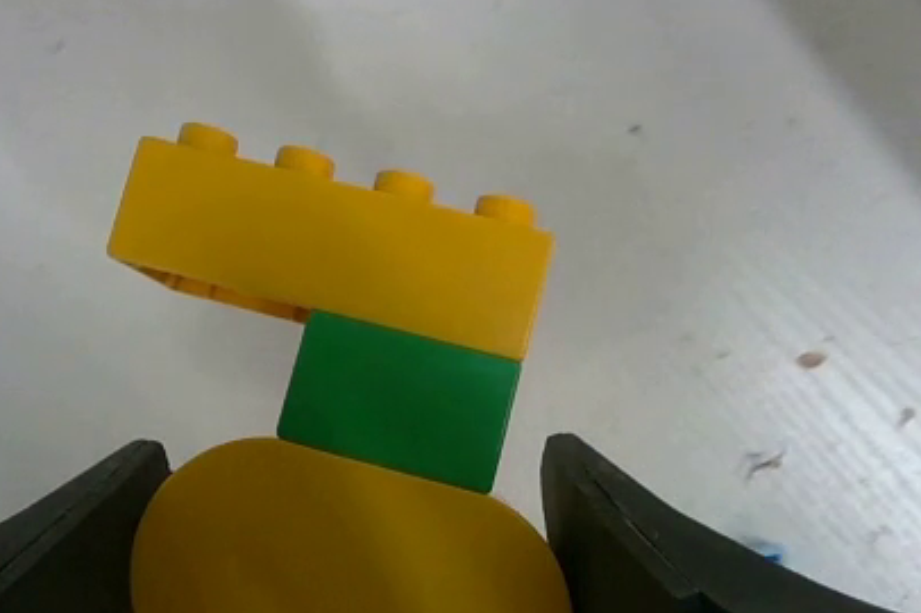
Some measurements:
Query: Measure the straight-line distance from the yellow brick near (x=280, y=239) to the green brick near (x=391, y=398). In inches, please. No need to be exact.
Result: 1 inch
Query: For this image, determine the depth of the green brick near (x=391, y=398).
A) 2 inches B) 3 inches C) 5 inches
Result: C
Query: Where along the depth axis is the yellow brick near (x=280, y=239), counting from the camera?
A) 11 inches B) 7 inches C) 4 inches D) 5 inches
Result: D
